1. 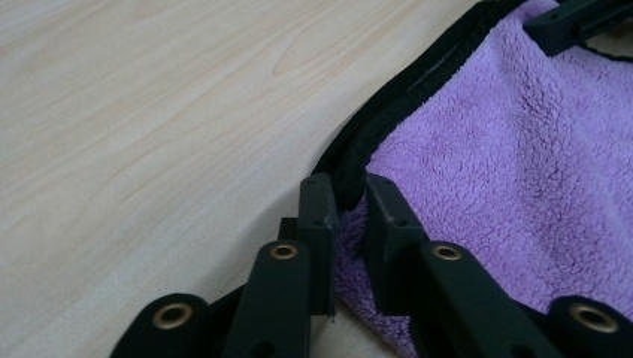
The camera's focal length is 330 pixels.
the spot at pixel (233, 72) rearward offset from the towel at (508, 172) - 2.8 cm
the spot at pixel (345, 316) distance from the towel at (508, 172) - 7.8 cm
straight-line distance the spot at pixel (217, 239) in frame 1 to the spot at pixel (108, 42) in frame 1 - 10.6 cm
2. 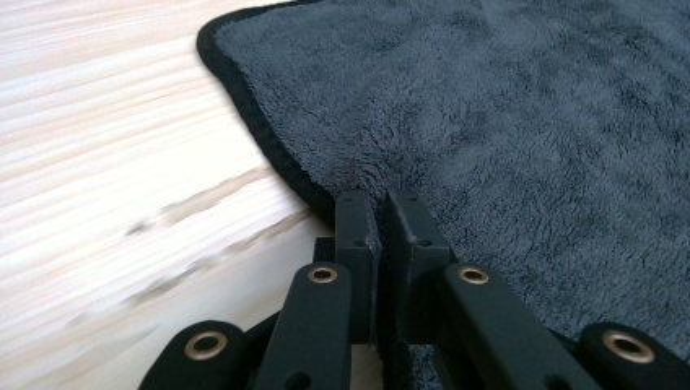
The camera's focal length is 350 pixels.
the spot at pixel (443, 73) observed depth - 17.5 cm
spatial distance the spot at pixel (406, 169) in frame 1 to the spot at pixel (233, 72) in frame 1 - 8.8 cm
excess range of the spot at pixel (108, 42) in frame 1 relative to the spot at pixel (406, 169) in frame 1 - 3.3 cm
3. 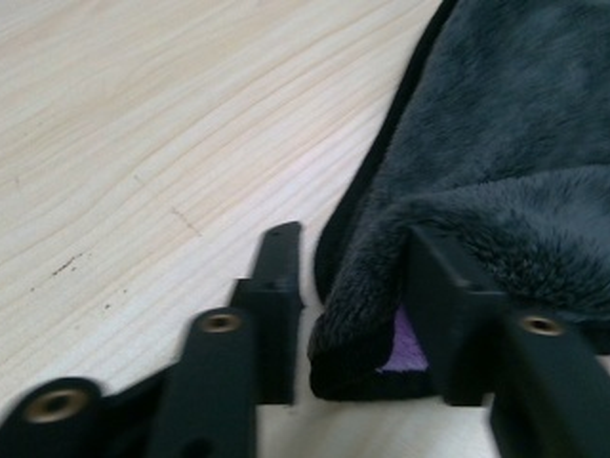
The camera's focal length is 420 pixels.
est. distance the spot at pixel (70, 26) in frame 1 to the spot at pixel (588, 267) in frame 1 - 21.9 cm
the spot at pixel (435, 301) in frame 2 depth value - 7.9 cm
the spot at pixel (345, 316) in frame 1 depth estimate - 9.1 cm
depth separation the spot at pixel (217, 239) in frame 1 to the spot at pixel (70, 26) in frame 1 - 3.7 cm
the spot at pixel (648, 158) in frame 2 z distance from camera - 16.8 cm
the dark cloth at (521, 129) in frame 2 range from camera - 16.8 cm
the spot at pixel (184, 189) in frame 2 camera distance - 13.5 cm
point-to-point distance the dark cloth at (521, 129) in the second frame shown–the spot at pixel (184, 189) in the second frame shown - 15.2 cm
